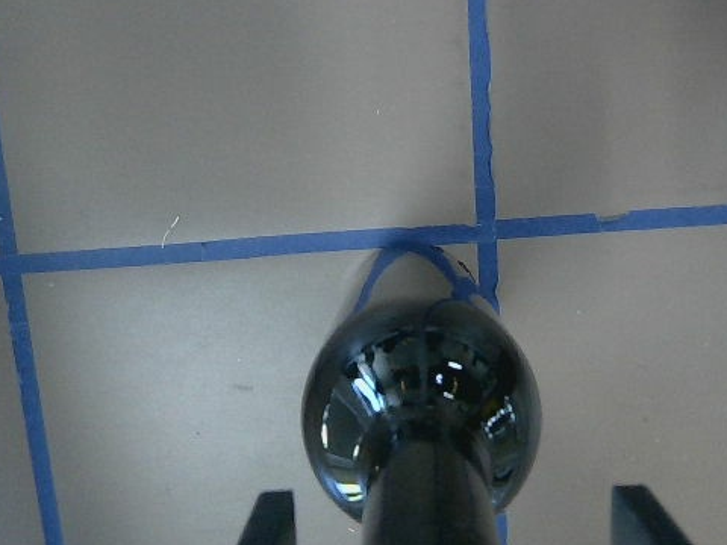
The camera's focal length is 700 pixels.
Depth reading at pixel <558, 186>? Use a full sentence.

The depth of pixel <558, 186> is 342 mm.

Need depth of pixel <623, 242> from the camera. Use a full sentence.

From the viewpoint of this photo, pixel <623, 242> is 345 mm away.

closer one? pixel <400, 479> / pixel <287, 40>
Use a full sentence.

Between pixel <400, 479> and pixel <287, 40>, the one closer to the camera is pixel <400, 479>.

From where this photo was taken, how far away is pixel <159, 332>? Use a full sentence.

From where the picture was taken, pixel <159, 332> is about 369 mm away.

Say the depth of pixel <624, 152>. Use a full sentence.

The estimated depth of pixel <624, 152> from the camera is 337 mm.

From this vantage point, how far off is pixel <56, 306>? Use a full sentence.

Relative to the camera, pixel <56, 306> sits at a depth of 369 mm.

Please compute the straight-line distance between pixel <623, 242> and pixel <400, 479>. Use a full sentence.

Taking depth into account, pixel <623, 242> and pixel <400, 479> are 237 mm apart.

